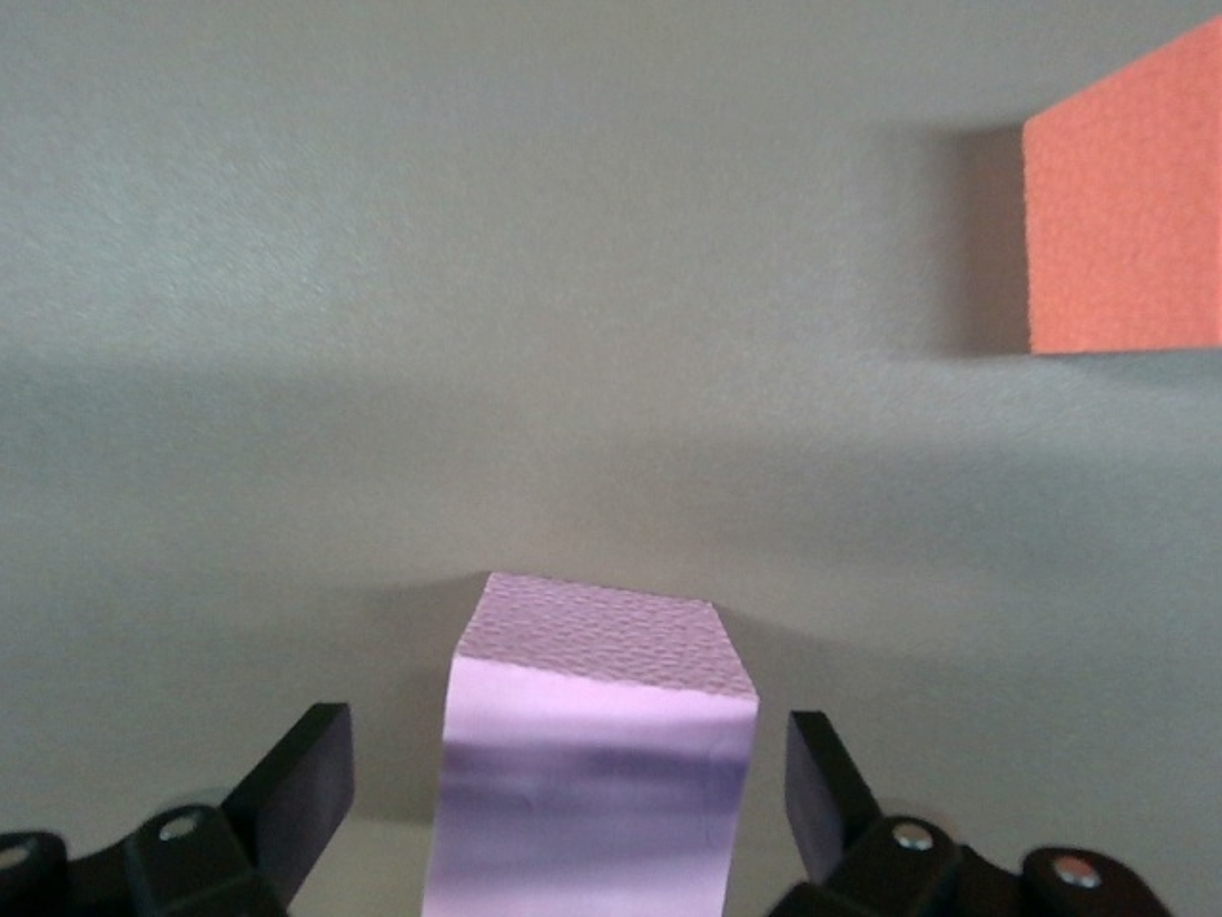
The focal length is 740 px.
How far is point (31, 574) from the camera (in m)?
0.19
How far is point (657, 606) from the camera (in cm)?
18.7
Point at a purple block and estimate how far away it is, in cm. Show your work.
Location: (600, 705)
Endpoints: (443, 742), (743, 779)
Apparent size = sqrt((743 - 443)^2 + (779 - 742)^2) = 302 px
Actual size: about 5.4 cm
Distance from the camera = focal length * actual size / apparent size = 740 * 5.4 / 302 = 13.2 cm
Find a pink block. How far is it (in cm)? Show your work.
Location: (1121, 157)
Endpoints: (1122, 69), (1122, 350)
Apparent size = 350 - 69 = 281 px
Actual size: about 5.8 cm
Distance from the camera = focal length * actual size / apparent size = 740 * 5.8 / 281 = 15.3 cm
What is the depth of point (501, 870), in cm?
13.5
